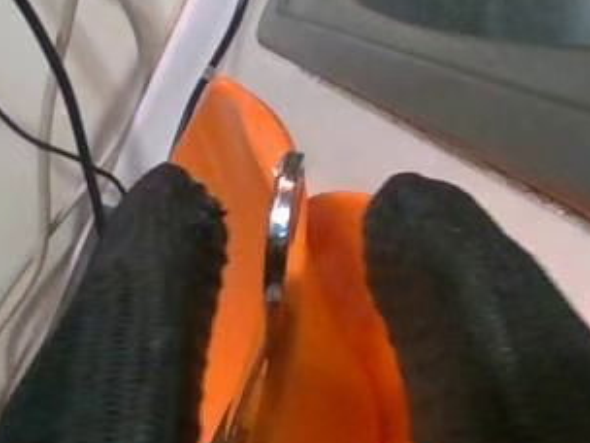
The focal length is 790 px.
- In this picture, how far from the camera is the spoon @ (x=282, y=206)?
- Somewhere near 113 mm.
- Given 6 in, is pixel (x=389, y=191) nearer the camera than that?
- yes
